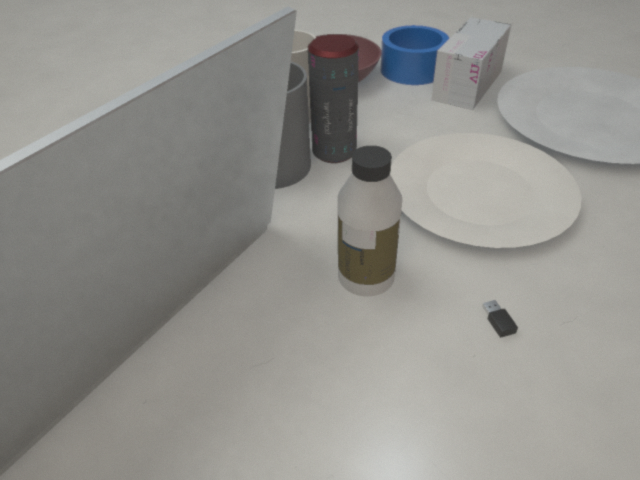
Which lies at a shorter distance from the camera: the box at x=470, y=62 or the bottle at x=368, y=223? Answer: The bottle
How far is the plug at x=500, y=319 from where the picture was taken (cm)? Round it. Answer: 43 cm
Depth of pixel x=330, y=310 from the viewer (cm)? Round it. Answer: 46 cm
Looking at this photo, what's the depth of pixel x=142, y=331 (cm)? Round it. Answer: 42 cm
